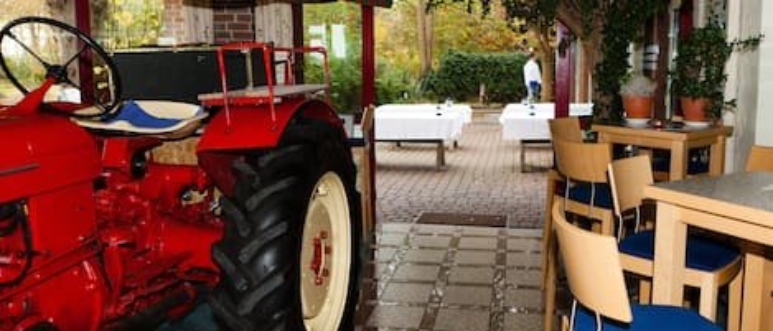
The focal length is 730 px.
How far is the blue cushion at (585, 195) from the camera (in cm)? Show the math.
Edge pixels: (569, 194), (611, 196)
True size ≈ 19.6 cm
Apparent size = √((611 - 569)² + (196 - 194)²) = 42 px
Depth = focal length × true size / apparent size = 730 × 19.6 / 42 = 340.7 cm
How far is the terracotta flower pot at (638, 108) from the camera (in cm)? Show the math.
Edge pixels: (623, 105), (652, 105)
True size ≈ 16.0 cm
Apparent size = 652 - 623 = 29 px
Depth = focal length × true size / apparent size = 730 × 16.0 / 29 = 402.8 cm
